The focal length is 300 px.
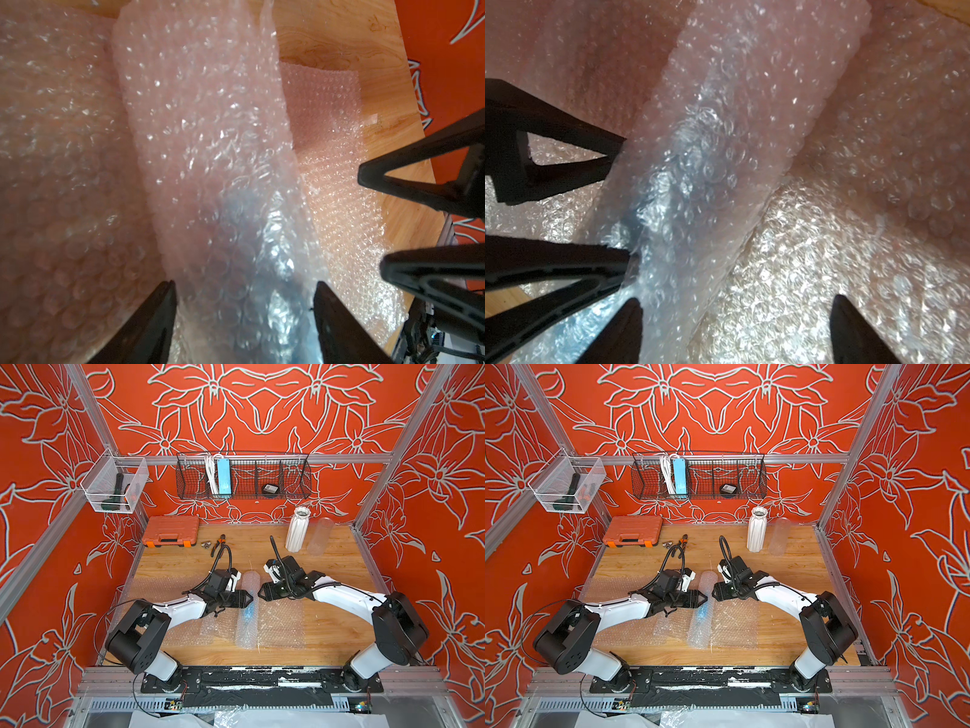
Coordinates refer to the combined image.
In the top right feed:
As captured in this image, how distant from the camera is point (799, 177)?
0.167 meters

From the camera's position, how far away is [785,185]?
17.1cm

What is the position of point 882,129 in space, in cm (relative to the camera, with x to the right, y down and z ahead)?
(7.8, -2.5, 14.7)

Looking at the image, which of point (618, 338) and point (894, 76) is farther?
point (894, 76)

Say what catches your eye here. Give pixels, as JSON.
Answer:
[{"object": "roll", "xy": [759, 64]}]

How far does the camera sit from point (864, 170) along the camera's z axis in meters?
0.152

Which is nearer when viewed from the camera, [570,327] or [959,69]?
[959,69]

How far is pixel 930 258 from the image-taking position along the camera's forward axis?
14.3cm

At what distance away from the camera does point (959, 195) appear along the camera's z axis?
0.444ft

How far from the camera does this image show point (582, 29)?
234mm

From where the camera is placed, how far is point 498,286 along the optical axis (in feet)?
0.366

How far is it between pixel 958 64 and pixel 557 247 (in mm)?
185

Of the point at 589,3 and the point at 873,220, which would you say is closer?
the point at 873,220

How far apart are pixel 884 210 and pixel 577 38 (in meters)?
0.249

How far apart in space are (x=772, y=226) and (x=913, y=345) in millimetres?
83

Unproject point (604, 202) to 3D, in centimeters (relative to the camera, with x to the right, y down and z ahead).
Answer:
(-6.1, 0.8, 15.7)

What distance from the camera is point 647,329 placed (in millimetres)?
159
